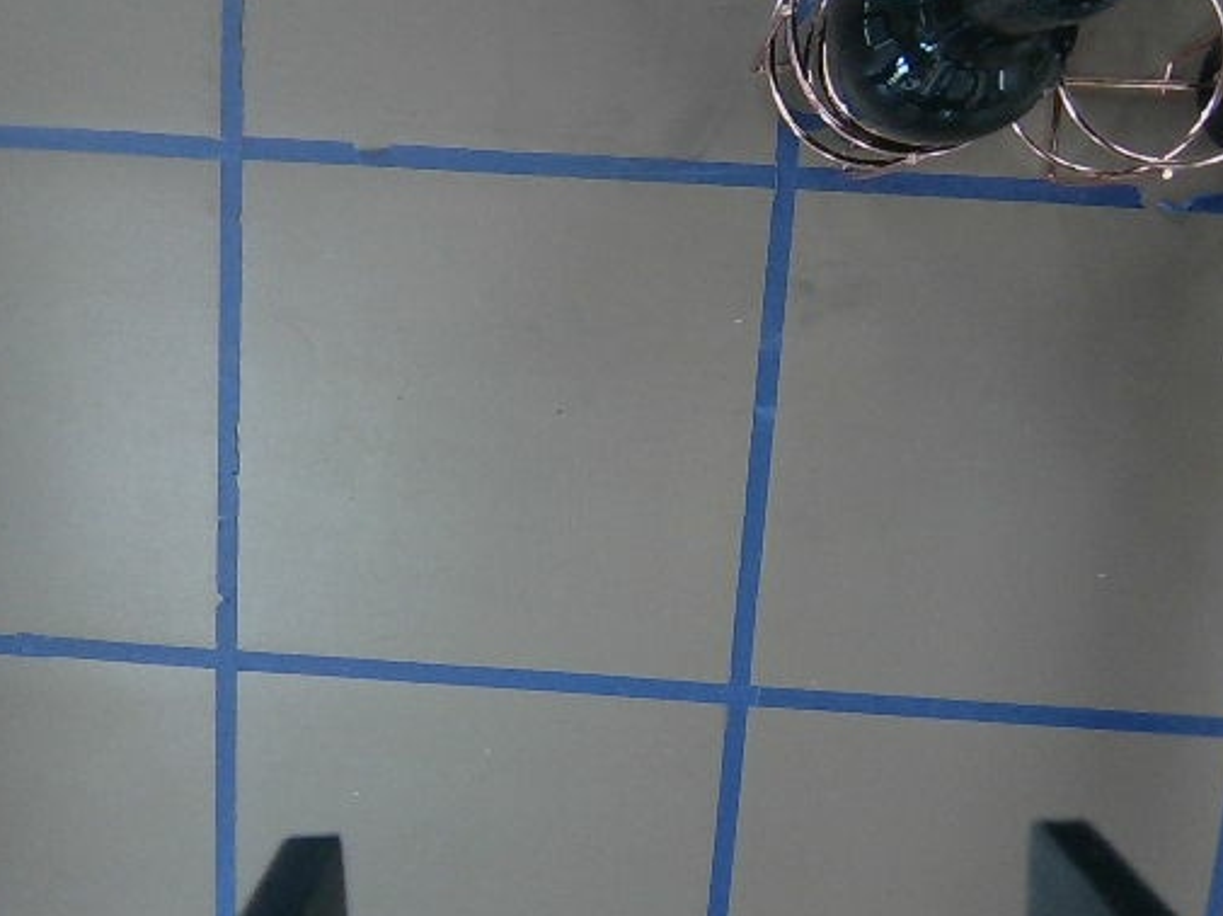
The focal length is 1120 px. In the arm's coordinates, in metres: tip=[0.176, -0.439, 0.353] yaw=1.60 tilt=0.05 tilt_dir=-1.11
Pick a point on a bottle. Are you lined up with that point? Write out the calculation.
Bottle: at (955, 3)
Spot straight below the gripper: (663, 475)
Gap right in the image ≈ 0.074 m
Gap up in the image ≈ 0.152 m
Image right, in the arm's axes = (cos(yaw), sin(yaw)) = (cos(1.60), sin(1.60)) = (-0.029, 1.000)
Image up, in the arm's axes = (-sin(yaw), cos(yaw)) = (-1.000, -0.029)
Move = gap right × image right + gap up × image up = 0.074 × (-0.029, 1.000) + 0.152 × (-1.000, -0.029) = (-0.154, 0.070) m
Goal = tip + move = (0.176, -0.439) + (-0.154, 0.070) = (0.022, -0.369) m
Length of the move = √((-0.154)² + 0.070²) = 0.169 m
Lined up (within 0.02 m)? 0.169 ≥ 0.02, so no
